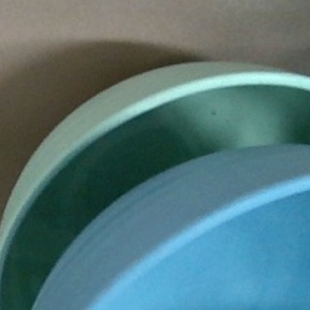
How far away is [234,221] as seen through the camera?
6.74 inches

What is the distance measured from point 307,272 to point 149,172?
0.195 feet

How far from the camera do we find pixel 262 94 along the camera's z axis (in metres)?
0.19

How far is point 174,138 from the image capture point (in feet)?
0.63

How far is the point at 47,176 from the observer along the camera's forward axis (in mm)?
153

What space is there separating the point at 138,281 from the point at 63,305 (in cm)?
5.1

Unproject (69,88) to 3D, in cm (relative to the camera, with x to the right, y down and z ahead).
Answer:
(-2.9, -2.2, 18.9)

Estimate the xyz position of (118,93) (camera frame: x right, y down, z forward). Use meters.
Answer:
(-0.011, -0.018, 0.166)

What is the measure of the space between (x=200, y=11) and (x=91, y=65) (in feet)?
0.13

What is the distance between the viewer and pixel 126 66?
191 mm

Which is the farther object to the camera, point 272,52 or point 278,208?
point 272,52

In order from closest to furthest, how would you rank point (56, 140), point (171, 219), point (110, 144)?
1. point (171, 219)
2. point (56, 140)
3. point (110, 144)

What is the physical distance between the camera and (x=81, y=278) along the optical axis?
0.400ft

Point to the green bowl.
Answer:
[93,180]

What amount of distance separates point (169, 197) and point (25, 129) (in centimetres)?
8.1

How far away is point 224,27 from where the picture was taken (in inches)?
7.72

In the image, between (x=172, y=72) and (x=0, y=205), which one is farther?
(x=0, y=205)

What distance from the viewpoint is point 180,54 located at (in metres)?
0.20
